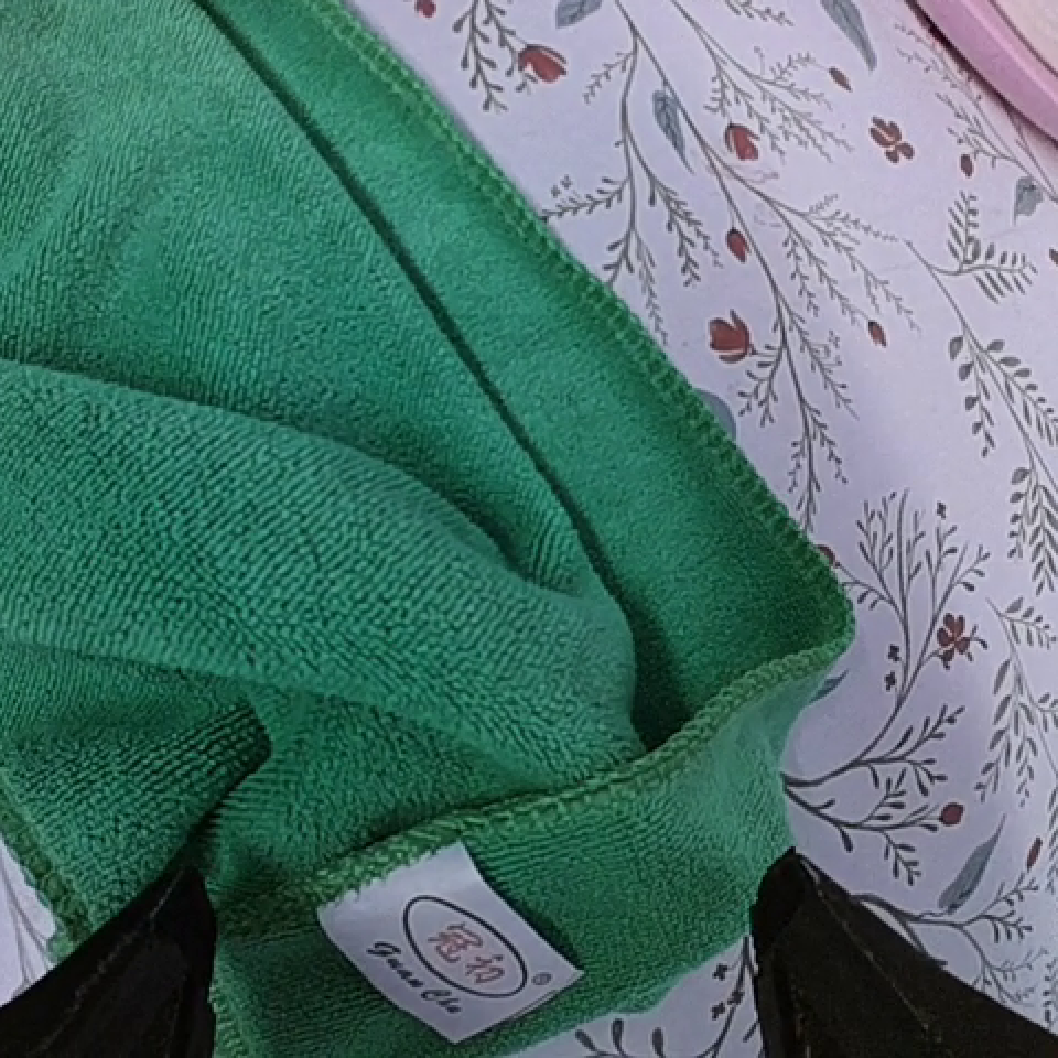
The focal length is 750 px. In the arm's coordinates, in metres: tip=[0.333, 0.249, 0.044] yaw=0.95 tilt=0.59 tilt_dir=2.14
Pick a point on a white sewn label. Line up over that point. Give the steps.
White sewn label: pixel (430, 935)
Spot straight below the gripper: (484, 906)
Gap right in the image ≈ -0.007 m
Gap up in the image ≈ -0.006 m
Image right, in the arm's axes = (cos(yaw), sin(yaw)) = (cos(0.95), sin(0.95)) = (0.582, 0.813)
Image up, in the arm's axes = (-sin(yaw), cos(yaw)) = (-0.813, 0.582)
Move = gap right * image right + gap up * image up = -0.007 * (0.582, 0.813) + (-0.006) * (-0.813, 0.582) = (0.001, -0.009) m
Target = tip + move = (0.333, 0.249) + (0.001, -0.009) = (0.334, 0.240) m
Distance to move = sqrt(0.001^2 + (-0.009)^2) = 0.009 m
Lined up before moving (within 0.02 m)? 0.009 < 0.02, so yes
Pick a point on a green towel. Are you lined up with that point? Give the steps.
Green towel: pixel (243, 516)
Spot straight below the gripper: (484, 906)
Gap right in the image ≈ -0.031 m
Gap up in the image ≈ 0.053 m
Image right, in the arm's axes = (cos(yaw), sin(yaw)) = (cos(0.95), sin(0.95)) = (0.582, 0.813)
Image up, in the arm's axes = (-sin(yaw), cos(yaw)) = (-0.813, 0.582)
Move = gap right * image right + gap up * image up = -0.031 * (0.582, 0.813) + 0.053 * (-0.813, 0.582) = (-0.061, 0.006) m
Target = tip + move = (0.333, 0.249) + (-0.061, 0.006) = (0.272, 0.255) m
Distance to move = sqrt((-0.061)^2 + 0.006^2) = 0.061 m
Lined up (within 0.02 m)? 0.061 >= 0.02, so no
